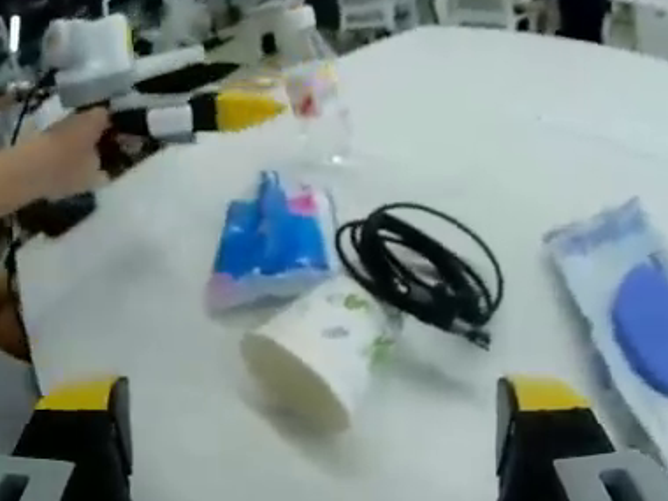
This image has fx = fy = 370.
<question>Suppose a haze effect is added that grows stronger toward the bottom of the picture; which of the tissue pack or the bottle at 313,101 looks hazier?</question>
<answer>the tissue pack</answer>
<question>If y grows downward from the top of the photo, does the tissue pack have a bigger y than the tipped paper cup?</question>
<answer>no</answer>
<question>If the tipped paper cup were moved to exactly where the tissue pack is, would it look bigger in the photo?</question>
<answer>no</answer>
